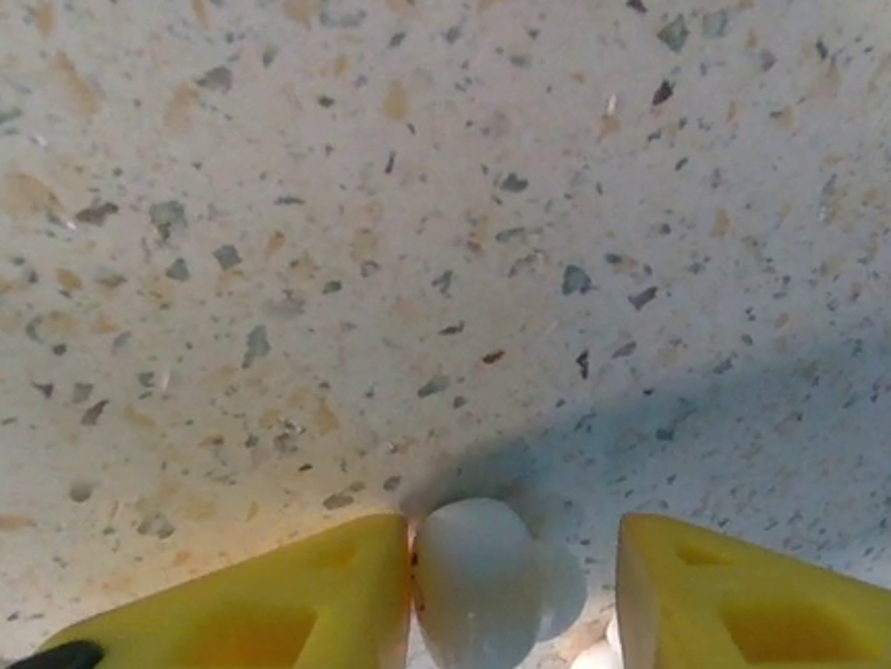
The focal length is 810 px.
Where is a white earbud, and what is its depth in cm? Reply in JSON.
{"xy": [475, 578], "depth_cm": 8.4}
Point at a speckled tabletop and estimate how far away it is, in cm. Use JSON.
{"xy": [458, 61], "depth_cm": 6.7}
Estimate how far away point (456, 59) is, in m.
0.067
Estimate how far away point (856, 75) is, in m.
0.086
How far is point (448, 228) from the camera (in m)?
0.075
